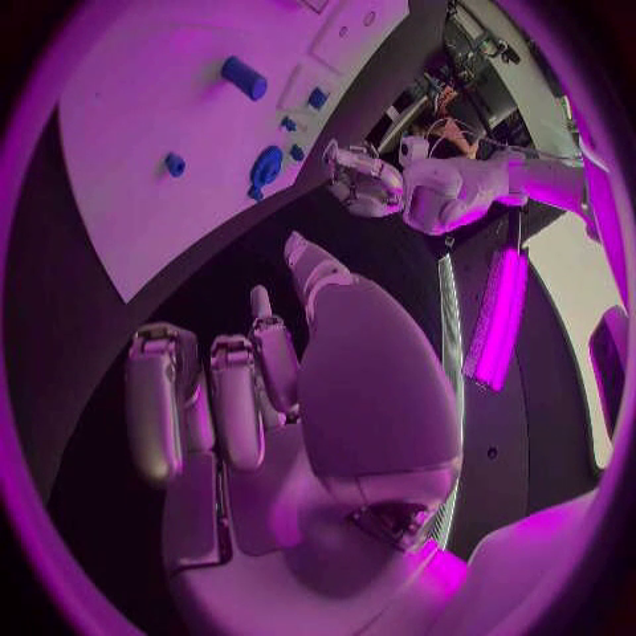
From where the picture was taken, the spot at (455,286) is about 193.1 cm away.
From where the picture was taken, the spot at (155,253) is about 15.7 cm away.
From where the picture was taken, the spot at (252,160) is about 20.5 cm away.
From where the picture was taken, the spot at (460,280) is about 189.7 cm away.
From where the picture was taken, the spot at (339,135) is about 37.0 cm away.
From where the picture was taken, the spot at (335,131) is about 33.6 cm away.
